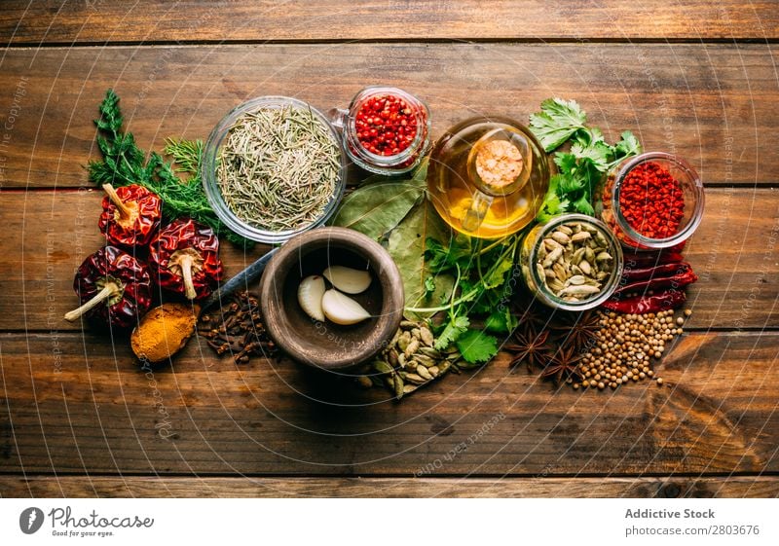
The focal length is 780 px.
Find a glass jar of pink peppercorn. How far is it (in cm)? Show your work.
Pixel: (385, 129)
Edge pixels: (334, 110), (428, 148)
Apparent span = √((428 - 334)² + (148 - 110)²) = 101 px
Physical span ≈ 6.4 cm
Distance from the camera = focal length × physical span / apparent span = 780 × 6.4 / 101 = 49.4 cm
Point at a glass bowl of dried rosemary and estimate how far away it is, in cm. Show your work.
Pixel: (275, 168)
Edge pixels: (243, 235), (304, 102)
Apparent span = √((304 - 243)² + (235 - 102)²) = 146 px
Physical span ≈ 9.4 cm
Distance from the camera = focal length × physical span / apparent span = 780 × 9.4 / 146 = 50.2 cm
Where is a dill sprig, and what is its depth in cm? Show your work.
Pixel: (155, 170)
Edge pixels: (94, 122), (252, 242)
Apparent span = √((252 - 94)² + (242 - 122)²) = 198 px
Physical span ≈ 13.1 cm
Distance from the camera = focal length × physical span / apparent span = 780 × 13.1 / 198 = 51.6 cm
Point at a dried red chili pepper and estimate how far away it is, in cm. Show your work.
Pixel: (112, 288)
Edge pixels: (76, 292), (151, 284)
Apparent span = √((151 - 76)² + (292 - 284)²) = 75 px
Physical span ≈ 4.8 cm
Distance from the camera = focal length × physical span / apparent span = 780 × 4.8 / 75 = 49.9 cm
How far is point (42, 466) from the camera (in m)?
0.522
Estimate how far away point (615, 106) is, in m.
0.518
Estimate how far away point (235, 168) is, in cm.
50.2
